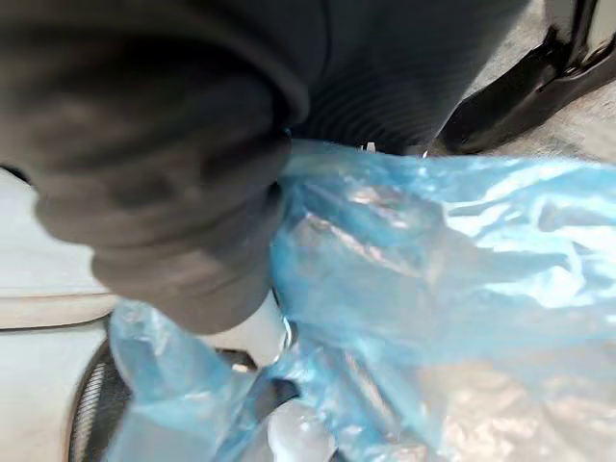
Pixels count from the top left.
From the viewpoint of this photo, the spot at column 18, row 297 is 23.2 cm away.
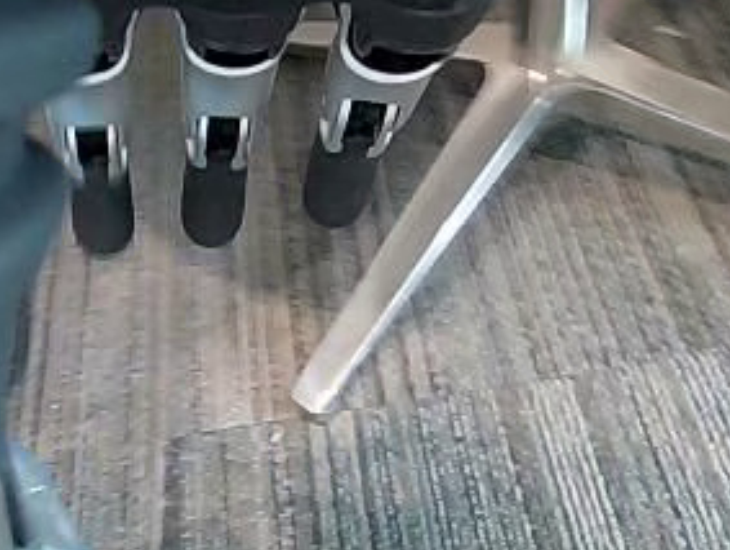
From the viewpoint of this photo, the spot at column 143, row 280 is 47.8 cm away.
